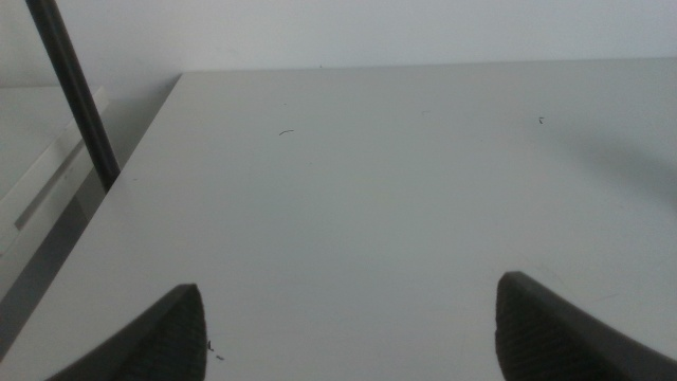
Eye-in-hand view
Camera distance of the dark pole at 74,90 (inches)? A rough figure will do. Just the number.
15
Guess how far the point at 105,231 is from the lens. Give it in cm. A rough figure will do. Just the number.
37
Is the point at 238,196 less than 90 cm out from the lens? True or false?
true
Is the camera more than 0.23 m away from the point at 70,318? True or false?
true
